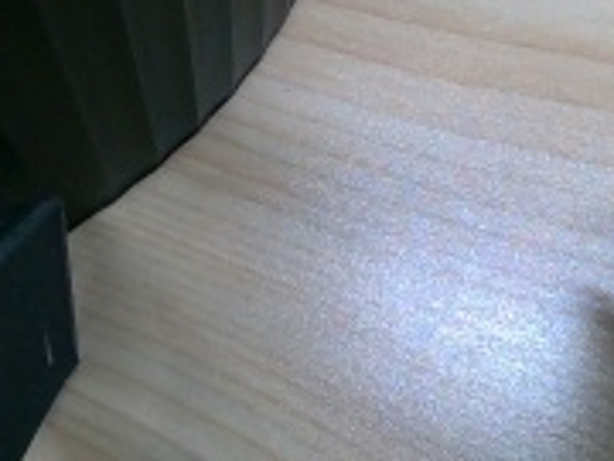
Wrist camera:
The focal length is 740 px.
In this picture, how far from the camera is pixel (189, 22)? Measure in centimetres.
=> 9.6 centimetres
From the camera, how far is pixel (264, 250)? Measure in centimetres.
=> 11.2 centimetres
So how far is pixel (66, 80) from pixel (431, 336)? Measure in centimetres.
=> 6.0 centimetres
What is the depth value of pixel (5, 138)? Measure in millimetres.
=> 79 millimetres
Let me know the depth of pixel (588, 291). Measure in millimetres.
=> 109 millimetres
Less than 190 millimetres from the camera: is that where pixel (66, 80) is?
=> Yes
